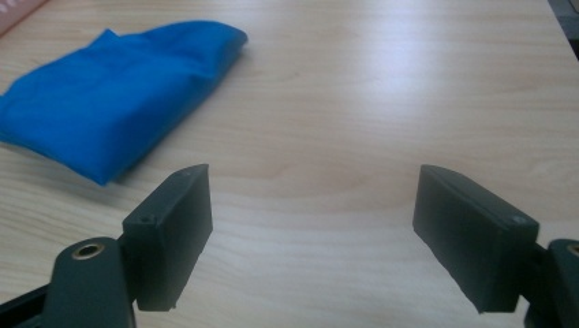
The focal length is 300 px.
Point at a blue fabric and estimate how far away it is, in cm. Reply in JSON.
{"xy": [90, 108], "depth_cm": 20.6}
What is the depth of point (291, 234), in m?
0.172
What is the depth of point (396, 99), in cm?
22.7
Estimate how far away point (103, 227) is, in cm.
19.0
